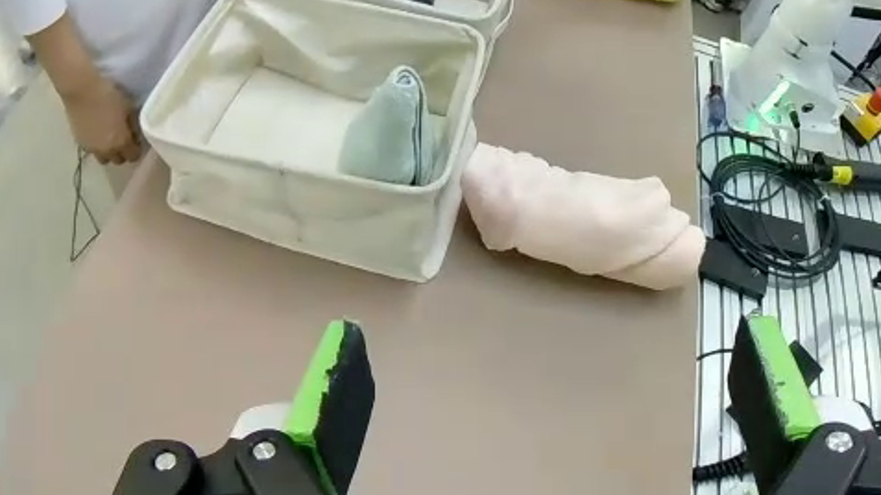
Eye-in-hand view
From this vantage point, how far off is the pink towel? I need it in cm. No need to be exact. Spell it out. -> Sixty centimetres.
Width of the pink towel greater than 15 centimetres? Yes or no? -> No.
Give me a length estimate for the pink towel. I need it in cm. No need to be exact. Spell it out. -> Twenty-three centimetres.
